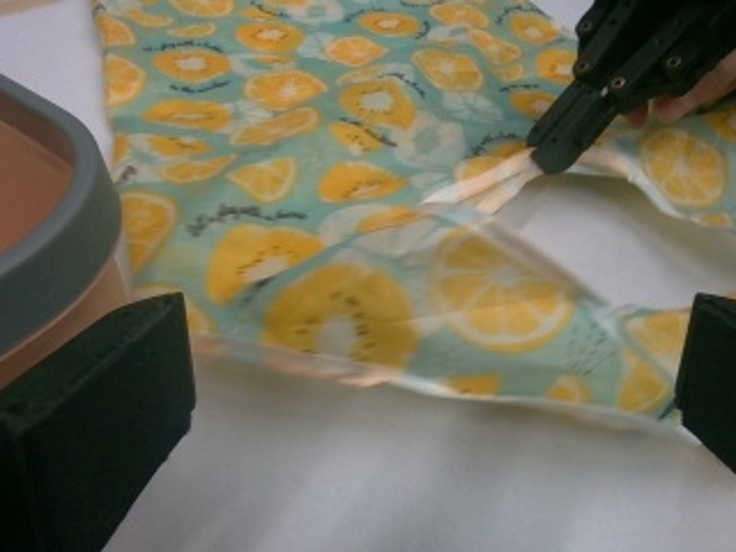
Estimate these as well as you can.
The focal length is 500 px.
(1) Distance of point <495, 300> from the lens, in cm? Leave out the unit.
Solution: 20.3
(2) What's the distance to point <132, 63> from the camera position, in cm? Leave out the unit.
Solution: 30.3
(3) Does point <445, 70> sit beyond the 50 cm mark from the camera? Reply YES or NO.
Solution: NO
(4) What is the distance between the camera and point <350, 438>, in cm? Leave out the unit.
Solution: 16.7
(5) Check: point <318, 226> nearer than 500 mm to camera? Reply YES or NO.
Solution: YES
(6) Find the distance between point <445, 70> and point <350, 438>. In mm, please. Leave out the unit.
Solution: 270
